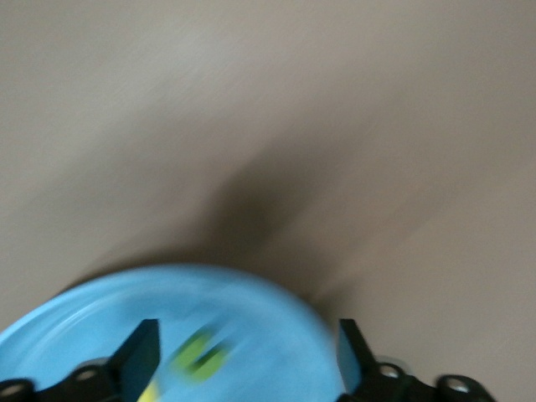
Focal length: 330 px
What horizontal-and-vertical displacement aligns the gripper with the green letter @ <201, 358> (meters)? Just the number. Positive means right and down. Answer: [-0.029, +0.026]
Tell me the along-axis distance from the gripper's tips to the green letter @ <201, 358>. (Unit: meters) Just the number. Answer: 0.015
